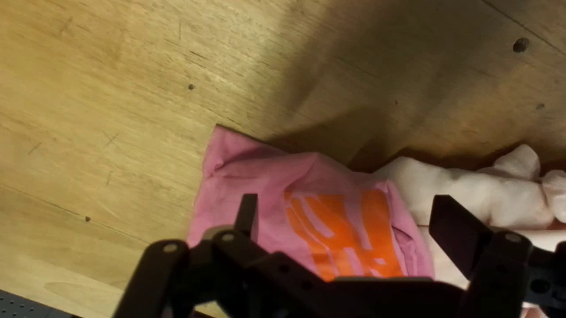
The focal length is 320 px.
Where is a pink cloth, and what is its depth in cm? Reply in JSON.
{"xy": [337, 222], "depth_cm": 20.2}
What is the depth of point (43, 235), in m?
0.32
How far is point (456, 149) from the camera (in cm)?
25.2
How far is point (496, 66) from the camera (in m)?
0.22
